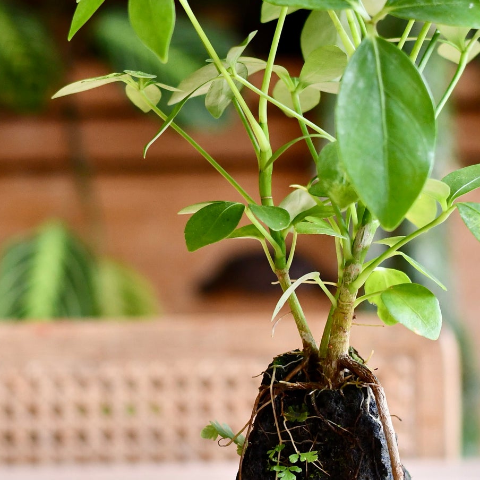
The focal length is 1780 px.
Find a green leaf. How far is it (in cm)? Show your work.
Location: (385, 129)
Edges: (377, 36), (393, 227)
Apparent span = √((393 - 377)² + (227 - 36)²) = 192 px
Real span ≈ 6.6 cm
Distance from the camera = focal length · real span / apparent span = 1780 · 6.6 / 192 = 61.2 cm
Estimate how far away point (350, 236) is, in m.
0.71
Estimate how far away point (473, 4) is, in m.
0.64
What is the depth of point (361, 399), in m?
0.73
